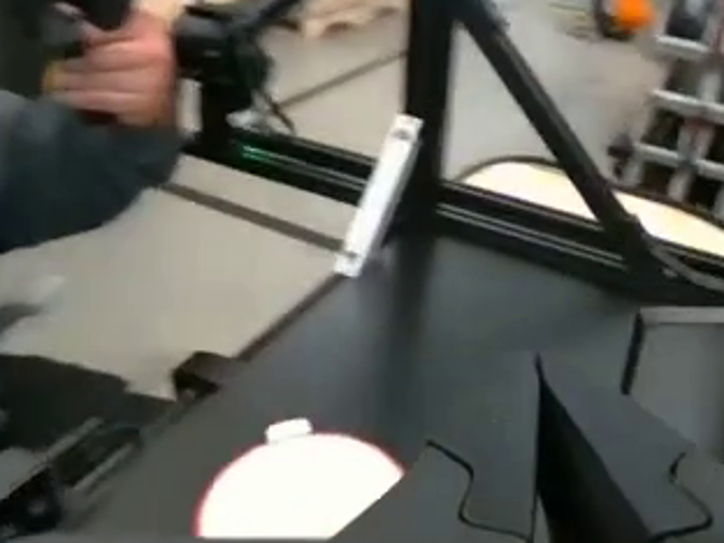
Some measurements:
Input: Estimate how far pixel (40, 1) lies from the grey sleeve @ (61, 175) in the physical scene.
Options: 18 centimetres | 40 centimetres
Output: 18 centimetres
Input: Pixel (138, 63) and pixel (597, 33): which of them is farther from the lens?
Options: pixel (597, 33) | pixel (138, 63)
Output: pixel (597, 33)
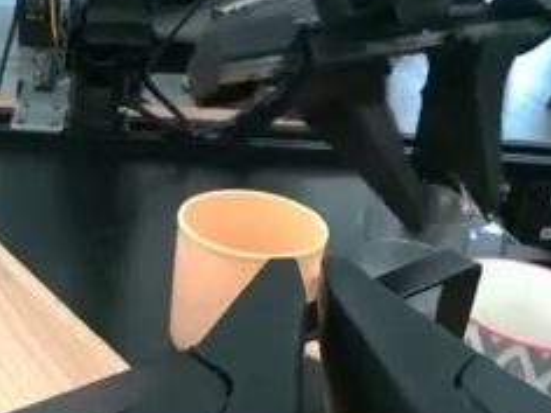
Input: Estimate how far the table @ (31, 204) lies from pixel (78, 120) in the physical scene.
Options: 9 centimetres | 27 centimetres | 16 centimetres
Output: 16 centimetres
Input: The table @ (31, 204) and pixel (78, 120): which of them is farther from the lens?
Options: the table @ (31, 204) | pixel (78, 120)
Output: pixel (78, 120)
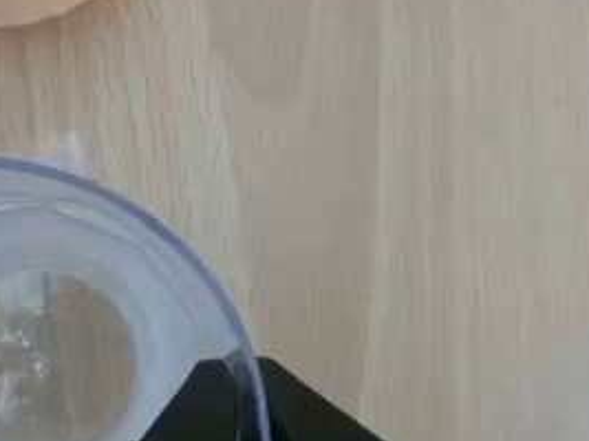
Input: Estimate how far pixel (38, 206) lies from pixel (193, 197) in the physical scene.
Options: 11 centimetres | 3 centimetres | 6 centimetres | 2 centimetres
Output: 3 centimetres
